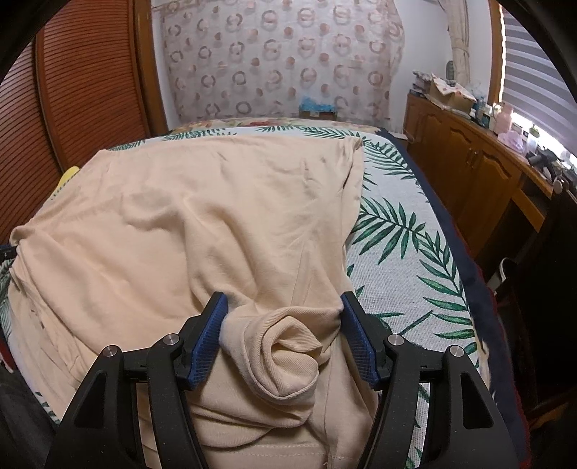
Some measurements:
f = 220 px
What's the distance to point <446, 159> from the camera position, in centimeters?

110.7 cm.

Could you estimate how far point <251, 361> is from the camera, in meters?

0.079 m.

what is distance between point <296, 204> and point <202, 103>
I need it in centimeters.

224.7 cm.

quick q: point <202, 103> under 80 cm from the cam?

No.

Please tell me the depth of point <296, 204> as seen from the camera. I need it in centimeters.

16.6 cm.

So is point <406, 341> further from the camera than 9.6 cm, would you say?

No.

